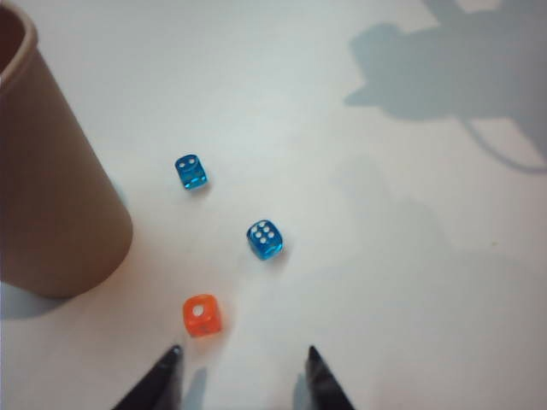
1. The orange die @ (200,309) right of the gripper? Answer yes or no.
No.
2. my fingertips and the blue die @ (265,238): how far apart? Measure in centimetres. Roughly is fine. Write numbers in words.
Seven centimetres.
3. Tell me the distance between the camera and the orange die @ (200,309). Measure in centimetres. Roughly is fine. Write numbers in words.
Fourteen centimetres.
